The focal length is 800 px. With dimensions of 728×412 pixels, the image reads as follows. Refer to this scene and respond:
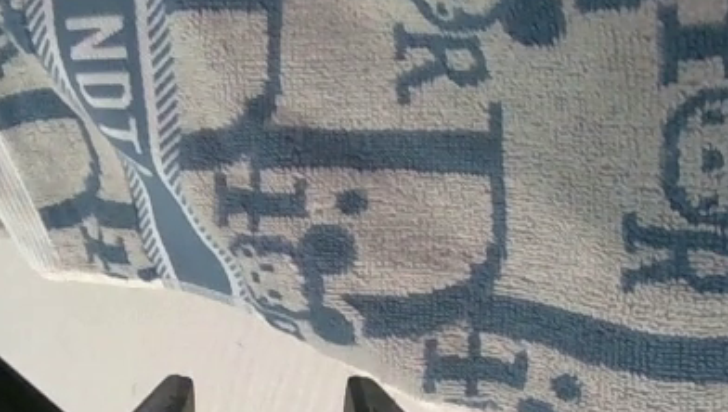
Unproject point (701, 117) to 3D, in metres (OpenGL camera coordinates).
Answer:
(0.060, 0.015, -0.153)

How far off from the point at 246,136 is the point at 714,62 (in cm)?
10.2

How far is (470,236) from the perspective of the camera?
0.622 ft

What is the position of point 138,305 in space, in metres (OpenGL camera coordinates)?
(-0.082, -0.036, -0.283)

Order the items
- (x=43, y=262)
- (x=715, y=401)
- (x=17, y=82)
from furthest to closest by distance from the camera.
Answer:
1. (x=43, y=262)
2. (x=17, y=82)
3. (x=715, y=401)

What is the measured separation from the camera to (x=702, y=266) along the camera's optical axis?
0.522 ft

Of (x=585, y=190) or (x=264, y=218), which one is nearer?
(x=585, y=190)

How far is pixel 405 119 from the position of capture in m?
0.194

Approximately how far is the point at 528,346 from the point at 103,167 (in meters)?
0.144

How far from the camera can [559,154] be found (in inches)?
6.87

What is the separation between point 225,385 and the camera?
270 millimetres

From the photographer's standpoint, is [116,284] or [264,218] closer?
[264,218]

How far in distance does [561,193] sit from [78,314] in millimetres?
204

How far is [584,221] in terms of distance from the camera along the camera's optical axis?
174 mm

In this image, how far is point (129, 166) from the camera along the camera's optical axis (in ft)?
0.787

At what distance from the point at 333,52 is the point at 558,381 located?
0.301ft

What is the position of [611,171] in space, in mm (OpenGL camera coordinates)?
(49, 6, -167)

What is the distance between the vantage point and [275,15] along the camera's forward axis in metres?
0.196

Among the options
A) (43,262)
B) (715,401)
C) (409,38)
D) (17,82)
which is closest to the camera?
(715,401)

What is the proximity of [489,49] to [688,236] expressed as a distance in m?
0.055

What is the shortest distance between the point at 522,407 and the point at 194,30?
4.71 inches

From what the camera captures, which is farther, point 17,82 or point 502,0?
point 17,82

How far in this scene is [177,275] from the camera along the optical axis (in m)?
0.254
